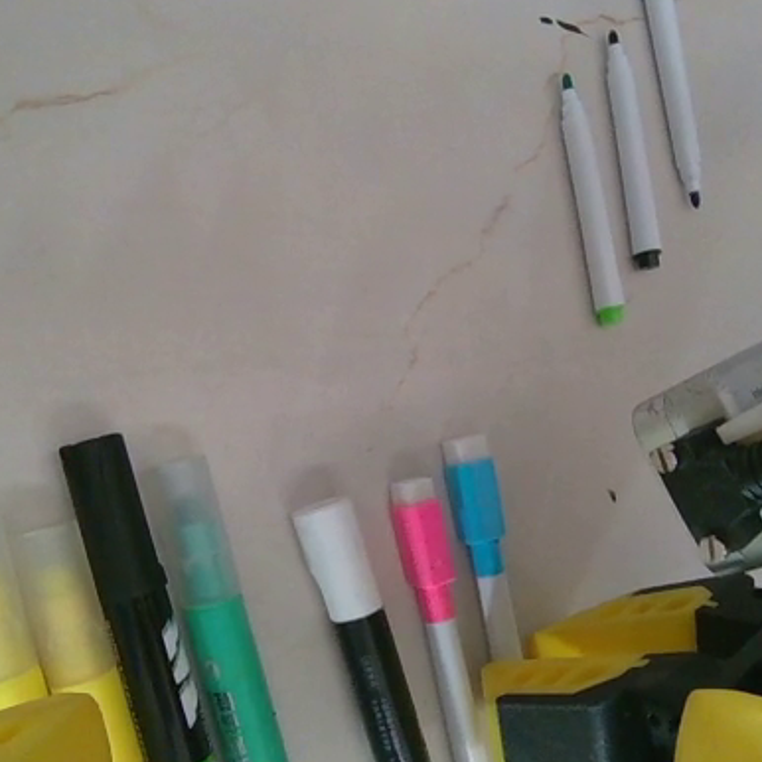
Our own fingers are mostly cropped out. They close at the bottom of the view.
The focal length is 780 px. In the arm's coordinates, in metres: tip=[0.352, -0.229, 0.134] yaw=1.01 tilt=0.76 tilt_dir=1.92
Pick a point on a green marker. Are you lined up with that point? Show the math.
Green marker: at (231, 703)
Where the gripper would land, going straight down: (173, 643)
Error right in the image ~ 0.015 m
Error up in the image ~ -0.016 m
Image right, in the arm's axes = (cos(yaw), sin(yaw)) = (cos(1.01), sin(1.01)) = (0.532, 0.847)
Image up, in the arm's axes = (-sin(yaw), cos(yaw)) = (-0.847, 0.532)
Move = error right * image right + error up * image up = 0.015 * (0.532, 0.847) + (-0.016) * (-0.847, 0.532) = (0.022, 0.004) m
New position = tip + move = (0.352, -0.229) + (0.022, 0.004) = (0.374, -0.225) m
Length of the move = sqrt(0.022**2 + 0.004**2) = 0.022 m
Lined up (within 0.02 m)? 0.022 >= 0.02, so no
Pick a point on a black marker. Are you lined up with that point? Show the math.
Black marker: at (133, 585)
Where the gripper would land, going straight down: (173, 643)
Error right in the image ~ -0.010 m
Error up in the image ~ 0.014 m
Image right, in the arm's axes = (cos(yaw), sin(yaw)) = (cos(1.01), sin(1.01)) = (0.532, 0.847)
Image up, in the arm's axes = (-sin(yaw), cos(yaw)) = (-0.847, 0.532)
Move = error right * image right + error up * image up = -0.010 * (0.532, 0.847) + 0.014 * (-0.847, 0.532) = (-0.017, -0.001) m
New position = tip + move = (0.352, -0.229) + (-0.017, -0.001) = (0.335, -0.230) m
Length of the move = sqrt((-0.017)**2 + (-0.001)**2) = 0.017 m
Lined up (within 0.02 m)? 0.017 < 0.02, so yes
